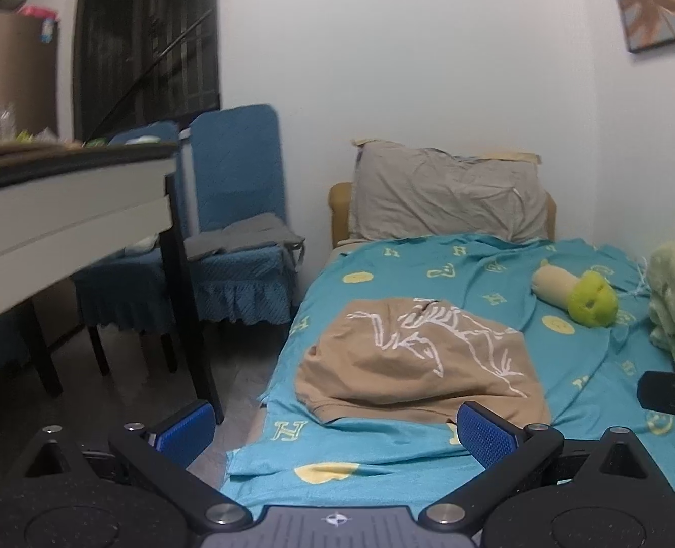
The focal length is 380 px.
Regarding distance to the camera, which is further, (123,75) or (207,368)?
(123,75)

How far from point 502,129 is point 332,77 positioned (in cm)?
67.6

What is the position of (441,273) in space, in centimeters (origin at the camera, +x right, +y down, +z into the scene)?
(24.8, -0.4, 87.5)

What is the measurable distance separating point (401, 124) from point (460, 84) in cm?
29.1

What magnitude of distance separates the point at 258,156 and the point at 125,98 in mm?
829

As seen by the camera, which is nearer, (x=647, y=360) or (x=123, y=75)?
(x=647, y=360)

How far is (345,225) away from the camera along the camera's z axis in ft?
4.32

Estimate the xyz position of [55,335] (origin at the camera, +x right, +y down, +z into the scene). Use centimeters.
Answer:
(-135.9, 25.5, 142.3)

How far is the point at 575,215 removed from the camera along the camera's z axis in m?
1.34

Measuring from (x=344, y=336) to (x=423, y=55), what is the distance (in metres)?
1.24

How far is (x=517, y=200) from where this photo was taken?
3.796ft

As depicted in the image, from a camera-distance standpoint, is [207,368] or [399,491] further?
[207,368]

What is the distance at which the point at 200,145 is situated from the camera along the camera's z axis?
4.530ft

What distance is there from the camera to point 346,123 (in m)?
1.36

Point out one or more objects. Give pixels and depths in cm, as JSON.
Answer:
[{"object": "bed", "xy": [384, 459], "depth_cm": 33.7}, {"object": "white desk", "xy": [47, 224], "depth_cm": 42.0}, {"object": "tan shirt", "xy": [415, 361], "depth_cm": 41.8}]

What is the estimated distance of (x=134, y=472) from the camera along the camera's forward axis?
68 mm

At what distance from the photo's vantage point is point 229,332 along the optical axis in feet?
5.05

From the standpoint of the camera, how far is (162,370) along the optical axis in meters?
1.27
